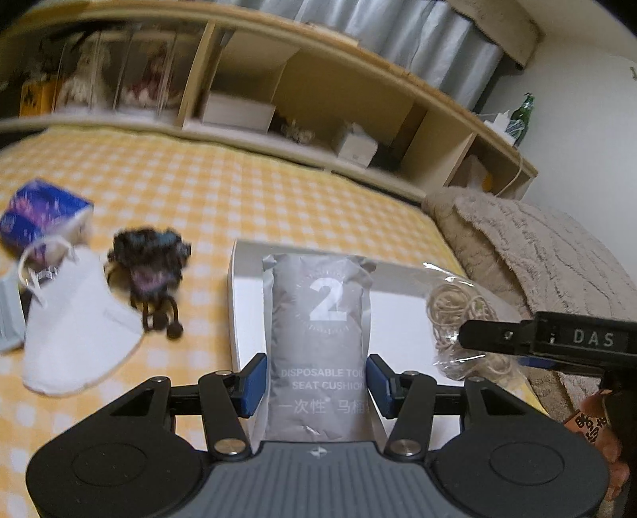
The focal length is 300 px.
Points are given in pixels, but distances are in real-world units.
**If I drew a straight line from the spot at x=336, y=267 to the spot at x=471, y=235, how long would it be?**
approximately 22.5 inches

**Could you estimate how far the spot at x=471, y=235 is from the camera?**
approximately 23.4 inches

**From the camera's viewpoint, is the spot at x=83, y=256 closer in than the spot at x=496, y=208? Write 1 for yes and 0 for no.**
1

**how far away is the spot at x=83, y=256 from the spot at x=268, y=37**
approximately 22.3 inches

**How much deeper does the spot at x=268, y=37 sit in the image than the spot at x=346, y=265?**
approximately 12.4 inches

